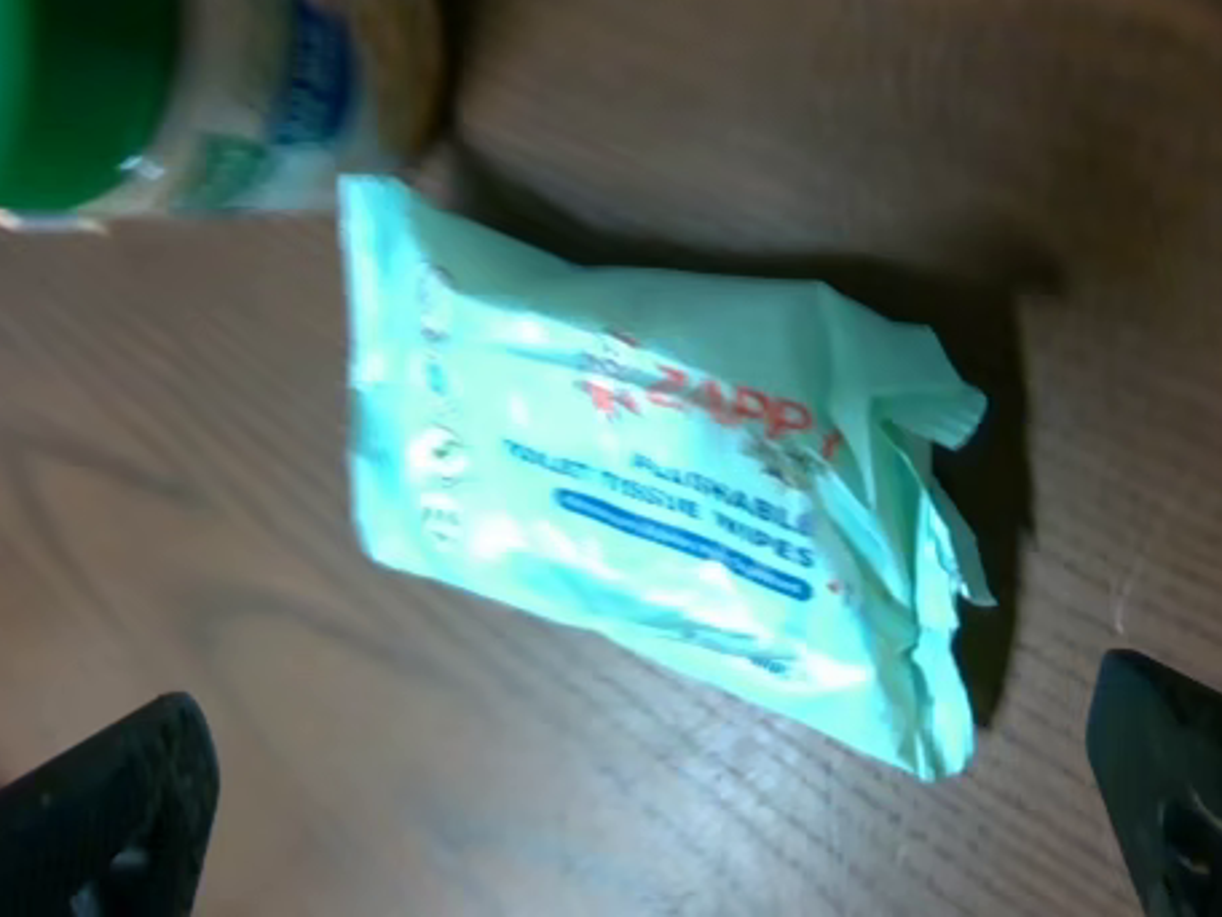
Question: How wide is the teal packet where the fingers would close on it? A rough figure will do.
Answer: 68 mm.

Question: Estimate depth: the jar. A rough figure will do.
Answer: 114 mm.

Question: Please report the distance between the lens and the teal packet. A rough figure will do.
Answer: 140 mm.

